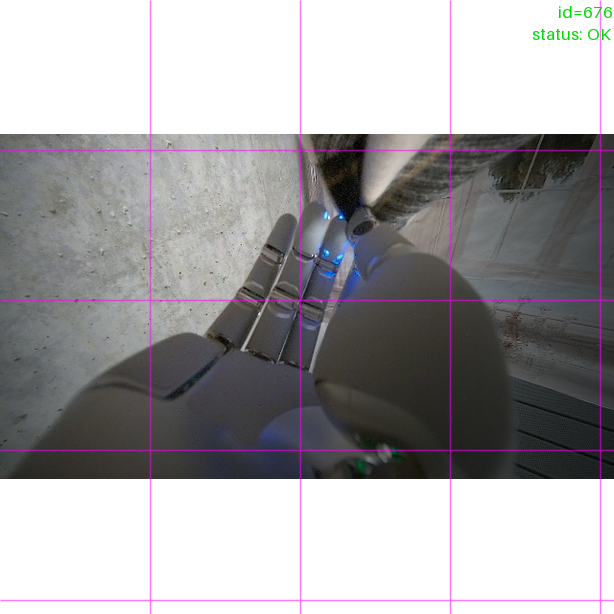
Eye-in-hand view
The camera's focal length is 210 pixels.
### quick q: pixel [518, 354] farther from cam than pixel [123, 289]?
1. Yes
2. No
1

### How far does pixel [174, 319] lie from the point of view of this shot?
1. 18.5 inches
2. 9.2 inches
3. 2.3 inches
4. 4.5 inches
1

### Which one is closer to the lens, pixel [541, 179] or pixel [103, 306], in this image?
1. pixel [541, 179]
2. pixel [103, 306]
2

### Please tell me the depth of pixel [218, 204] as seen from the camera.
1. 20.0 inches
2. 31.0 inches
1

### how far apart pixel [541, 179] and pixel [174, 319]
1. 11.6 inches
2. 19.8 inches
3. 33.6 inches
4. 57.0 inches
3

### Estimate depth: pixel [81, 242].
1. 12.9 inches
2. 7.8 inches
1

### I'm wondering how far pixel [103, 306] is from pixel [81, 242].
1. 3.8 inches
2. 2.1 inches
1

